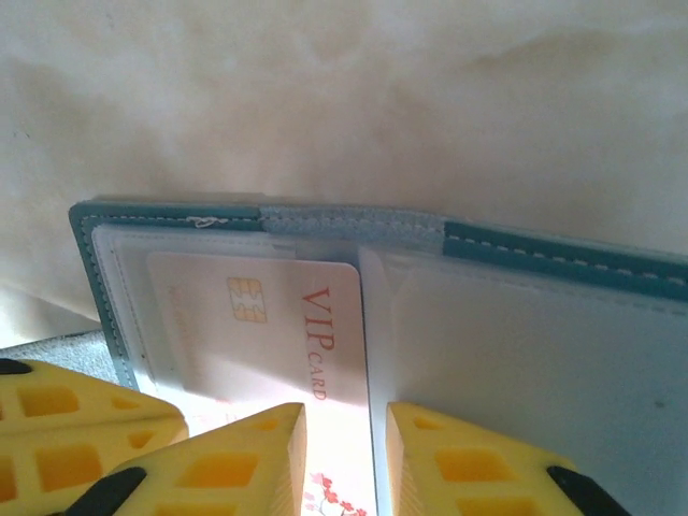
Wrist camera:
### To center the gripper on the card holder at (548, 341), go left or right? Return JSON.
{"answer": "right"}

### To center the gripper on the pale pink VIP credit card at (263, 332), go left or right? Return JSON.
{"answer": "left"}

